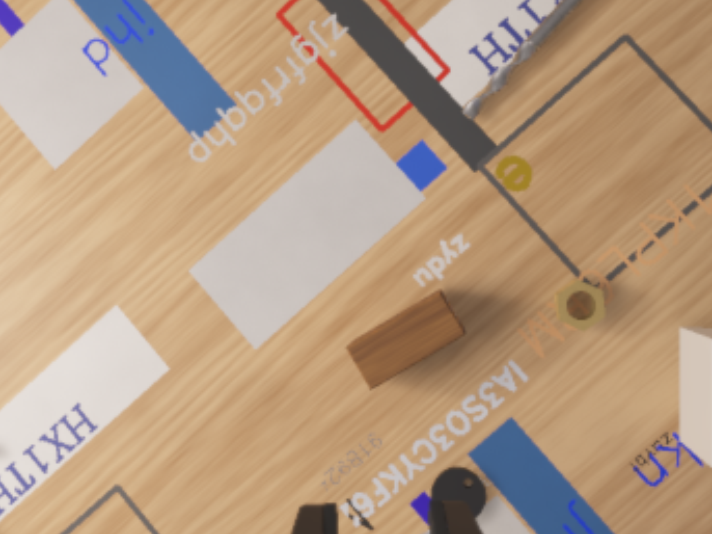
To line the gripper up with the block near (405, 339), it needs to move 1.0 in right.
The nut near (594, 310) sits 9.2 in from the gripper's fingertips.
The forward offset of the block near (405, 339) from the gripper's fingertips along the approach axis is 7.3 in.
To line the gripper up with the drill bit near (530, 46) in its own frame, it must move 0.9 in up.
To bring the tool in line with pixel (231, 435), nudge it left.
To bring the tool in line with the key near (445, 489), nudge it right.
Relative to the gripper's fingertips, pixel (167, 82) is positioned 3.2 in left, 0.0 in up and 10.8 in forward.
The axial distance from the jaws to the drill bit near (530, 46) is 9.9 in.
